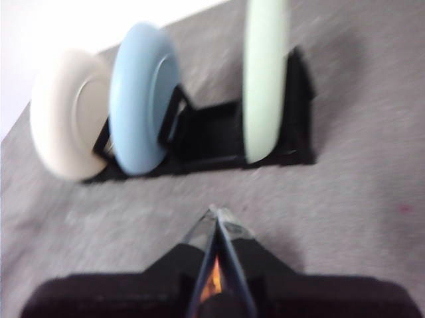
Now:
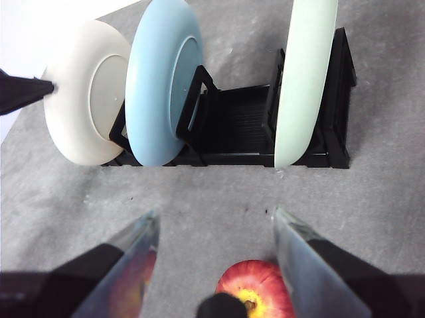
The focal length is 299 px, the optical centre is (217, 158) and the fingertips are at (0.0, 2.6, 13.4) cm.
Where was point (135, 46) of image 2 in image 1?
[117, 63]
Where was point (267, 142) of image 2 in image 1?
[242, 146]
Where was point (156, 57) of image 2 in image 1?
[137, 69]
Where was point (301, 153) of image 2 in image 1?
[270, 148]
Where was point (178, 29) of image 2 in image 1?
[157, 48]
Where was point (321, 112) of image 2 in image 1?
[286, 114]
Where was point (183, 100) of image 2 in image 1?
[163, 113]
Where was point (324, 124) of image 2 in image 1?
[289, 123]
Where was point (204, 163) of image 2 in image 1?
[185, 170]
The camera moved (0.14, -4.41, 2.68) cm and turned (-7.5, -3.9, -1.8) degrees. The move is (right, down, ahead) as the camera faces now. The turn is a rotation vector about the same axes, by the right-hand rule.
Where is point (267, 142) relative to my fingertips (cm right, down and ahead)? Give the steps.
In image 1: (242, 146)
Lens distortion: small
Corrected for the turn = (242, 146) rotated by (7.5, 3.9, 1.8) degrees = (264, 107)
Shift in y = 107 - 142 = -35 px
Pixels from centre = 107 - 158 = -51 px
Depth = (focal length · move down - pixels from centre · move ahead) / shift = (299 · (-4.41) - (-51) · 2.68) / (-35) = (-1318.59 - (-136.68)) / (-35) = -1181.91 / (-35) = 33.8 cm
Right of the camera = (x - centre x) · depth / focal length = (267 - 217) · 33.8 / 299 = 5.7 cm
Down from the camera = (y - centre y) · depth / focal length = (142 - 158) · 33.8 / 299 = -1.8 cm
Offset = (right, down, depth) - fingertips = (5.7, -1.8, 33.8) - (0.0, 2.6, 13.4) = (5.7, -4.4, 20.4) cm
If I closed now, would that point be between the fingertips? no
